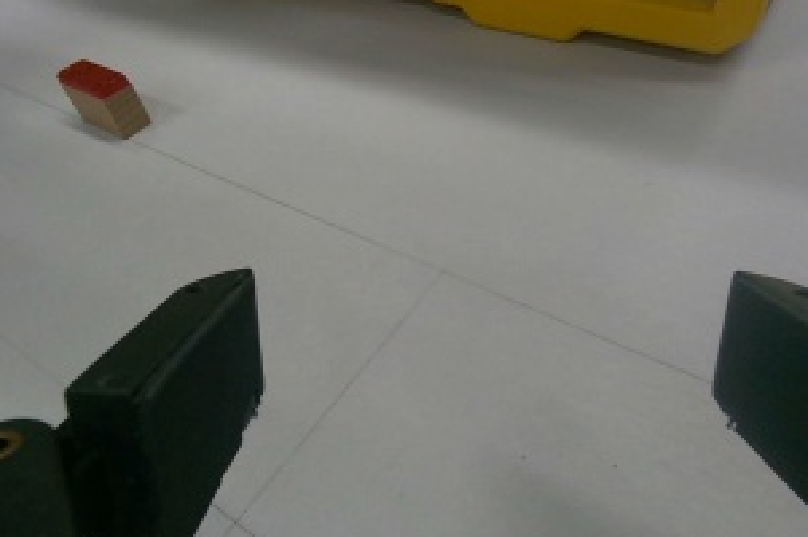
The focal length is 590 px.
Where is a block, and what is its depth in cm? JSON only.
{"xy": [106, 98], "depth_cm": 24.5}
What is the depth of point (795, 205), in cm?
19.3
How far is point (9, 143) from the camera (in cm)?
26.6
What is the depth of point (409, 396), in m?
0.160
